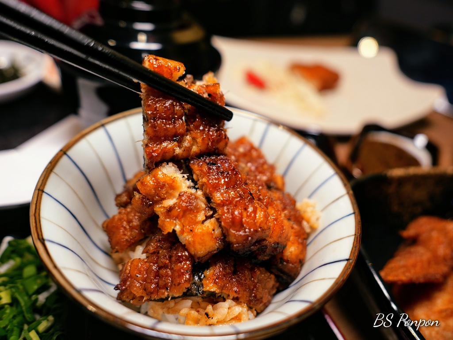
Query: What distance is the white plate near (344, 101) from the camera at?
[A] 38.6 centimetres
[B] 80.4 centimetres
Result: A
